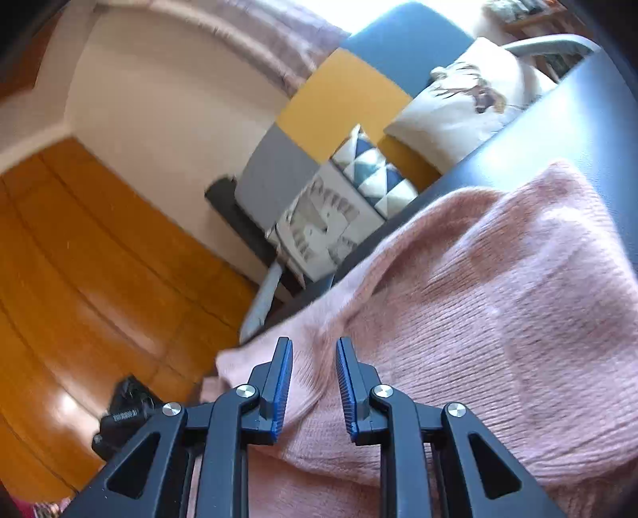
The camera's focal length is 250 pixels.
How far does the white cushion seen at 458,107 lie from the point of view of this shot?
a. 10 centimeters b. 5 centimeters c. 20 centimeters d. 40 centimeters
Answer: d
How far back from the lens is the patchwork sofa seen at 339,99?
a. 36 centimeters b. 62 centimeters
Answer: b
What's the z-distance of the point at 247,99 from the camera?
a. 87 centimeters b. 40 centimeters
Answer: a
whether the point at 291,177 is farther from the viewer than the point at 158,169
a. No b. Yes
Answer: a
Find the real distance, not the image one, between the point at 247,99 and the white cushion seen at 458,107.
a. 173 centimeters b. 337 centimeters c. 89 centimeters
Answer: c
